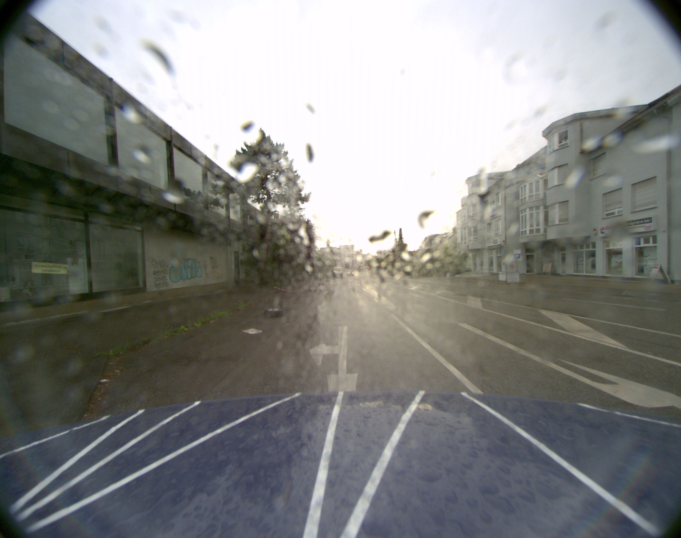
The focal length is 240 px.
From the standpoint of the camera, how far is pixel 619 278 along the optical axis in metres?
15.5

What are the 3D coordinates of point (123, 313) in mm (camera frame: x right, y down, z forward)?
(-7515, 1433, 8212)

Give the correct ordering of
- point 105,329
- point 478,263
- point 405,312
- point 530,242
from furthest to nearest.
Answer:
point 478,263 → point 530,242 → point 405,312 → point 105,329

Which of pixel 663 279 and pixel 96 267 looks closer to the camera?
pixel 96 267

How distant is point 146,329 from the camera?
6.35 metres

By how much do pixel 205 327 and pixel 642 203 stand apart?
23487 mm

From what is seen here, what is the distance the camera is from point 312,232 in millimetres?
29430

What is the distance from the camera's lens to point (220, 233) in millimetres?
14131

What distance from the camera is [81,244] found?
7633mm

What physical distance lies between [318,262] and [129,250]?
34.6 meters

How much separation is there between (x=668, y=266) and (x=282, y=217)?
3045cm

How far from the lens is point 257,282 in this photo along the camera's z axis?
16.9 meters

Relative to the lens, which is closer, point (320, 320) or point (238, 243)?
point (320, 320)

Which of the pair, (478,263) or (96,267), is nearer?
(96,267)

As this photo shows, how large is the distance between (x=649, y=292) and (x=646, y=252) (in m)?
5.33

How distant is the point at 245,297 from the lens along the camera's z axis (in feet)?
45.1

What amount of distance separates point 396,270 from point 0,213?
2357 inches

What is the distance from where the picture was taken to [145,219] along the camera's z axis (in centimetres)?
891

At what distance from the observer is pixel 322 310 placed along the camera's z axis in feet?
33.1

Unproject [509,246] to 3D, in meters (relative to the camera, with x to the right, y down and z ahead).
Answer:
(16.37, -2.45, 23.43)

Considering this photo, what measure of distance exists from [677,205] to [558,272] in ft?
31.8

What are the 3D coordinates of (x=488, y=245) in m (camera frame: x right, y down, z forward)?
(17.02, -3.07, 27.75)

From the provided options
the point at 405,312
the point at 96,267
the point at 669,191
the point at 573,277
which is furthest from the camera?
the point at 573,277
